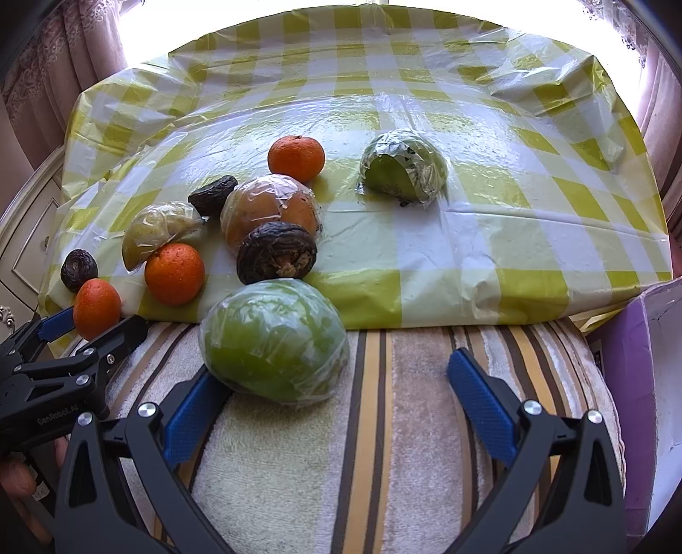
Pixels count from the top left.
What distance is point (392,67) from the camera at? A rough figure will do.
Relative to the camera, point (392,67) sits at a depth of 36 cm.
What distance is point (129,340) from the camera at? A rough figure will do.
Relative to the camera, point (129,340) sits at a depth of 11 cm.
What distance is point (208,394) from the camera at? A rough figure will do.
Relative to the camera, point (208,394) sits at a depth of 9 cm.
What distance is point (387,211) from the camera at? A rough figure will do.
Relative to the camera, point (387,211) sits at a depth of 16 cm.
What distance is point (337,301) from the camera at? A rough figure will do.
Relative to the camera, point (337,301) sits at a depth of 13 cm.
What distance is point (398,191) from the camera at? A rough figure will do.
Relative to the camera, point (398,191) sits at a depth of 16 cm.
